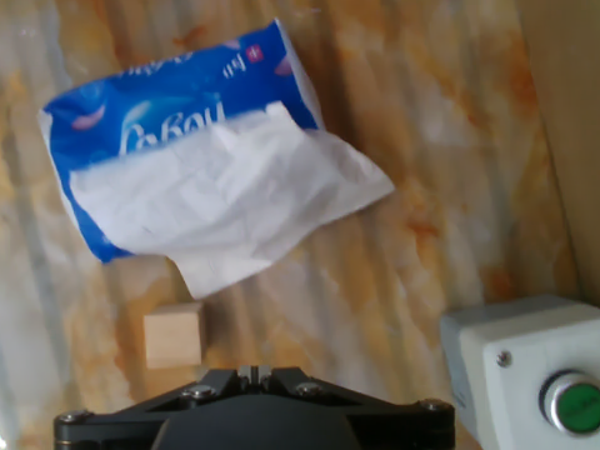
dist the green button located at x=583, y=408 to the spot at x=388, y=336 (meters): 0.111
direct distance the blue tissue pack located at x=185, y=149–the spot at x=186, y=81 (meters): 0.038
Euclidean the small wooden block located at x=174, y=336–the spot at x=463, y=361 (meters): 0.158
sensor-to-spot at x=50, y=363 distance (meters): 0.337
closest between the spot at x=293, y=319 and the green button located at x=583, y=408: green button located at x=583, y=408
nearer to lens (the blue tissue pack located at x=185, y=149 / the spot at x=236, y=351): blue tissue pack located at x=185, y=149
